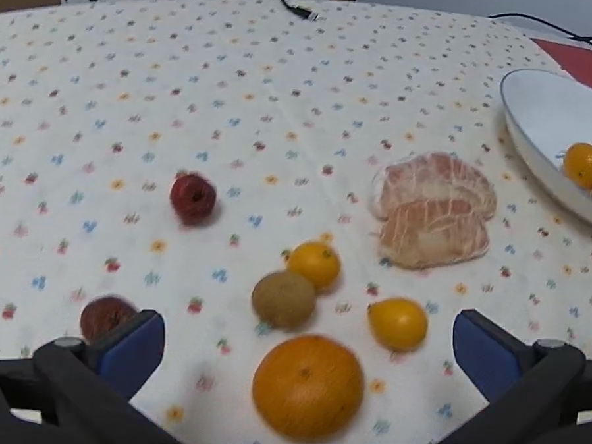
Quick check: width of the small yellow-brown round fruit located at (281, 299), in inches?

1.1 in

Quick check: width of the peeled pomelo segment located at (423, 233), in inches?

1.5 in

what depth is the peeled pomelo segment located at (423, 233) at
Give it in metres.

0.264 m

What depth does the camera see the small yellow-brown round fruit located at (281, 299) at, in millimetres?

207 mm

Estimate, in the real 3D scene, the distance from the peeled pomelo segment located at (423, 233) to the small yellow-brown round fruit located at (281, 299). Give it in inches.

3.8 in

